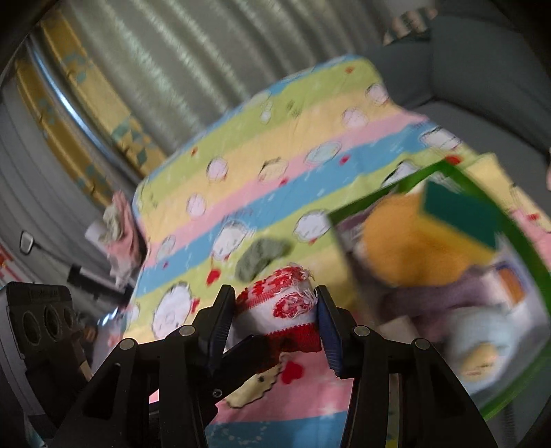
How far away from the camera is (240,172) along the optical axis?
632 mm

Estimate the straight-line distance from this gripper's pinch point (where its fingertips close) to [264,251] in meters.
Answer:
0.22

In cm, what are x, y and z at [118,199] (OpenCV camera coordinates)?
(-63.7, -14.8, 69.1)

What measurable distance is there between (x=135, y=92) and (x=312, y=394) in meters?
1.25

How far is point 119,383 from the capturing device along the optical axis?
42 millimetres

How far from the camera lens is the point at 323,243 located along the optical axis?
13.13 inches

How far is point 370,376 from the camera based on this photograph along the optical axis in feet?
0.17

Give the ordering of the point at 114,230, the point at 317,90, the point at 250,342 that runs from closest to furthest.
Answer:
the point at 250,342 < the point at 317,90 < the point at 114,230

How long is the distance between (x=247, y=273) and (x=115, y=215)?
0.68 meters

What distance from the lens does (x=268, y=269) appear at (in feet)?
1.17

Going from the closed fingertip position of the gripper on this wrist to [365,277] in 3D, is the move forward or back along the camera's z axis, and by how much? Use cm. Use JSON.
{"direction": "forward", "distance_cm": 7.6}

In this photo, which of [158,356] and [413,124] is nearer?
[158,356]

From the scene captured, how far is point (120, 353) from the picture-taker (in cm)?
5.5

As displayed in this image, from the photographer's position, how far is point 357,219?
245mm

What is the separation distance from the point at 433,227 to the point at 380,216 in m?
0.06

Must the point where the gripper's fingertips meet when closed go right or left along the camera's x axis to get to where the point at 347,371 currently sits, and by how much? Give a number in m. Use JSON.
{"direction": "right", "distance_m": 0.026}

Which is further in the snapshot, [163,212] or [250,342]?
[163,212]

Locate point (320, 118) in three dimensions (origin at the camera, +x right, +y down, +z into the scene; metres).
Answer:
(0.138, -0.345, 0.548)

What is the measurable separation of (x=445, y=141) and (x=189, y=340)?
559 millimetres

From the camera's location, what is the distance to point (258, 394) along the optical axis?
8.58 inches

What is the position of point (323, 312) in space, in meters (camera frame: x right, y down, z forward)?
(0.023, 0.036, 0.093)

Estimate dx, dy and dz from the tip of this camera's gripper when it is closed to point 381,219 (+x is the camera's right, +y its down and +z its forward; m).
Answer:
(0.107, -0.054, 0.067)

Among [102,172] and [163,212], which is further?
[102,172]

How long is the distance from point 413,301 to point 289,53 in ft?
3.64

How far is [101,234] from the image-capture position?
68.9cm

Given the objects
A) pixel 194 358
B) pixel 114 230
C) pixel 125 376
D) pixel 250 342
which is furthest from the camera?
pixel 114 230

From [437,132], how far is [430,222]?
415 mm
